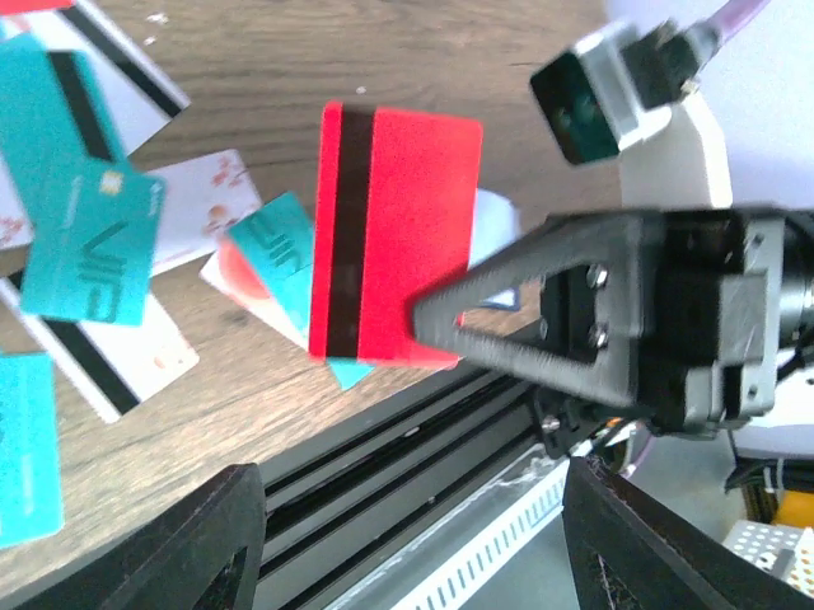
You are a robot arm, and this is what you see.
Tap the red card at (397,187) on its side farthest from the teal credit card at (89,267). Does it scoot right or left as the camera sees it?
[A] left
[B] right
[A] left
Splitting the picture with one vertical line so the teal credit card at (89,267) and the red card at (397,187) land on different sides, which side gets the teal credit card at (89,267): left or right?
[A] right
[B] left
[B] left
